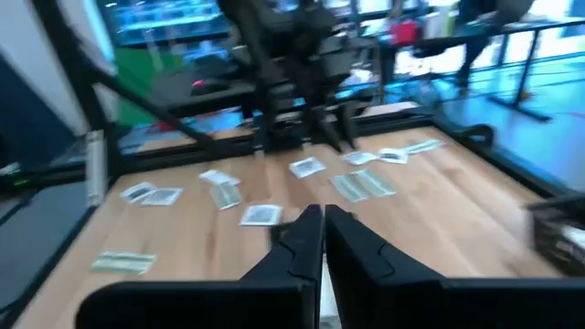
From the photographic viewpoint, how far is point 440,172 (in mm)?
535

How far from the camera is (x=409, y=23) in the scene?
2.20 meters

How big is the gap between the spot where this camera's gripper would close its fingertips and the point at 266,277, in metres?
0.05

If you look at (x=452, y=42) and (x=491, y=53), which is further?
(x=491, y=53)

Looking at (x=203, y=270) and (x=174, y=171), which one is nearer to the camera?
(x=203, y=270)

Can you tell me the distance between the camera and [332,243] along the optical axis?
0.09 meters

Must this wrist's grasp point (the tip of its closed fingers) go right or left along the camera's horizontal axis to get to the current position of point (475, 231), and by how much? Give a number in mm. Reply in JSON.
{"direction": "right", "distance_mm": 233}

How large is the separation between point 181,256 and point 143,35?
3.50m

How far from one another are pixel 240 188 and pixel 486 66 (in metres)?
4.07

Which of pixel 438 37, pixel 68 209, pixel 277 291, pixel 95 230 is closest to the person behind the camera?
pixel 277 291

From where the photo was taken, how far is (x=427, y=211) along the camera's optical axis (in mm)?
448

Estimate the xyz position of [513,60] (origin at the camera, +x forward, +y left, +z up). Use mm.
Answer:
(3557, -2613, 1266)

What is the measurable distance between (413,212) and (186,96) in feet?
2.48

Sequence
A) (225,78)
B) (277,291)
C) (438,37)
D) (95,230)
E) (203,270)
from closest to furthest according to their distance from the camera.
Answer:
1. (277,291)
2. (203,270)
3. (95,230)
4. (225,78)
5. (438,37)

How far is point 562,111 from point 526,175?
2.96 meters

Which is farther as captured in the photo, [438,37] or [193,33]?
[193,33]

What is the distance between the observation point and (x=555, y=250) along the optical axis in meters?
0.34

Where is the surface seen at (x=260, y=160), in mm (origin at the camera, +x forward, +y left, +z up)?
(646, 83, 10)

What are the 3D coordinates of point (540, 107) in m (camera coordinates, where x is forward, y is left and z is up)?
(2.750, -2.278, 0.541)

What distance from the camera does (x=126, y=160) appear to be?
63.7cm

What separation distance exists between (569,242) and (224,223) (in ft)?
1.43

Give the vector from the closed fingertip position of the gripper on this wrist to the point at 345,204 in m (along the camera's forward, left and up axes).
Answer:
(0.374, -0.066, -0.046)

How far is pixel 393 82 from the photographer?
9.610 ft

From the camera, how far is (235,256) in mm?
405

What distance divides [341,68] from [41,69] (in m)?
3.37

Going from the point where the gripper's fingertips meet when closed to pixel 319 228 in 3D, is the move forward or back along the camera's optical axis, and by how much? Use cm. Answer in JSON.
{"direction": "back", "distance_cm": 2.6}

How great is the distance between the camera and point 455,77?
347.8cm
